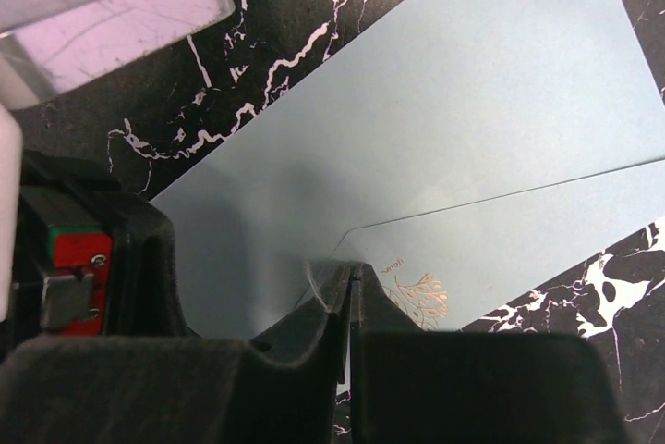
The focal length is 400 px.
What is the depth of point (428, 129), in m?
0.13
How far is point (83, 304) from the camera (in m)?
0.07
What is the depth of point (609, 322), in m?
0.16
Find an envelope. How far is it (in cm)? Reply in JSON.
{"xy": [466, 154], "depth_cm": 13.5}
